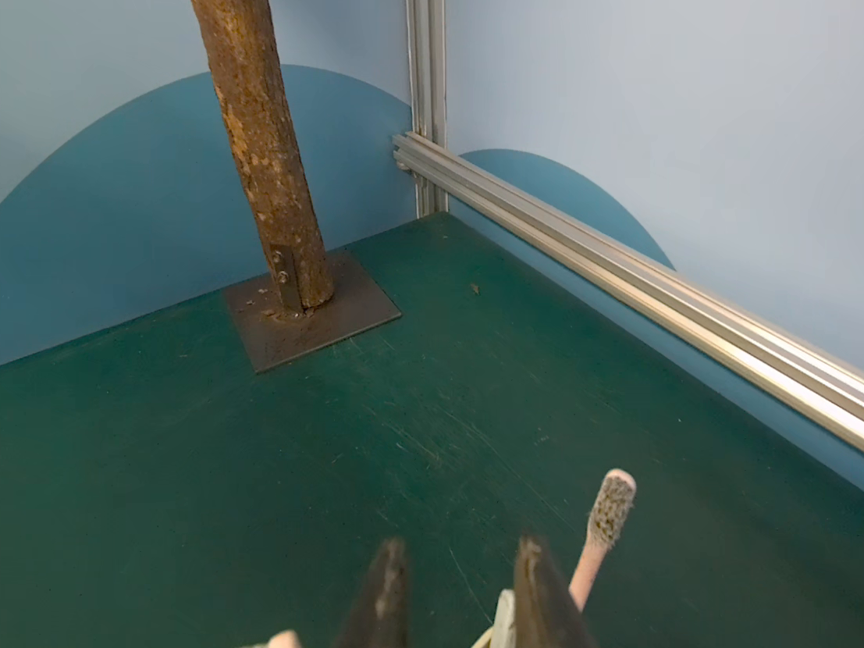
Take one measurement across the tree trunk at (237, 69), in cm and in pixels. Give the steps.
Physical size ≈ 5.0 cm
Edge pixels: (212, 75), (279, 61)
Size in pixels = √((279 − 212)² + (75 − 61)²) = 68 px
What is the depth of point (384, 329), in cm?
51.7
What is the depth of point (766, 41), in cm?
35.8
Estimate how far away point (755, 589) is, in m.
0.316
